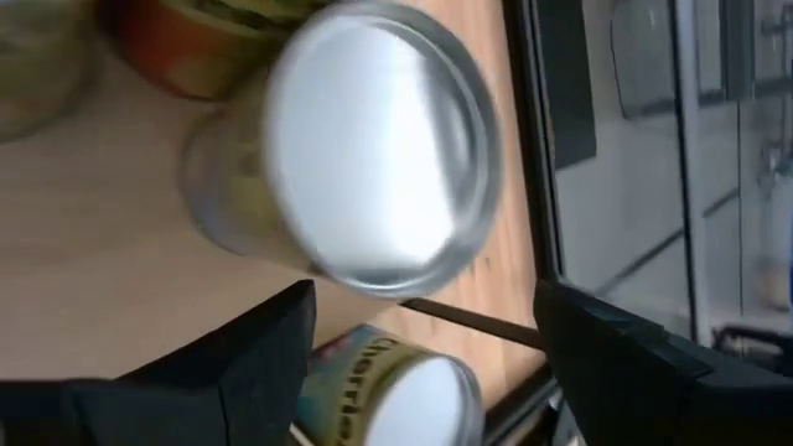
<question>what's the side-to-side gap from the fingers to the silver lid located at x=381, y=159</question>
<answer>14 mm to the left</answer>
